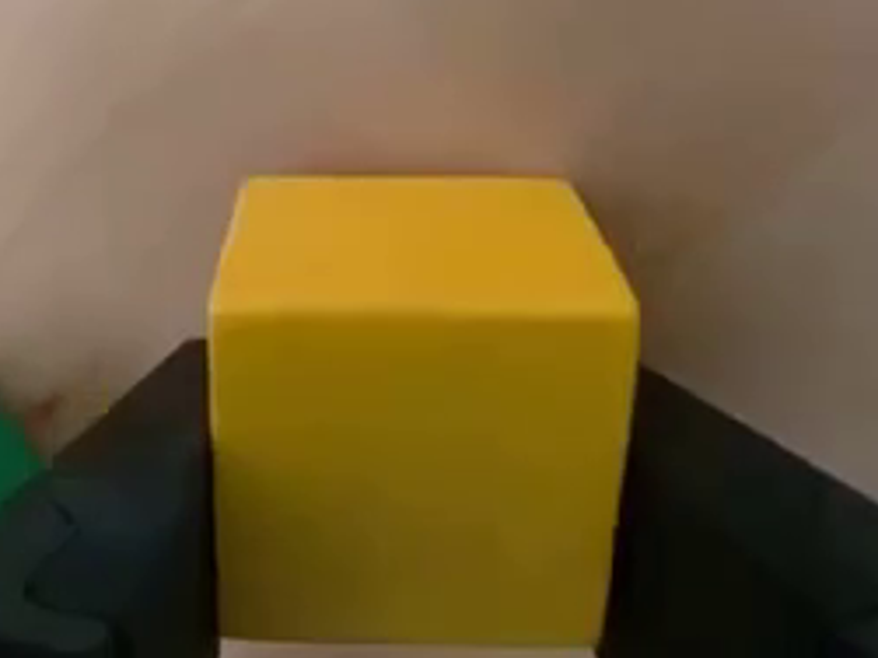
Compared to 5 cm, is the yellow block located at (x=421, y=313) wider?
Answer: no
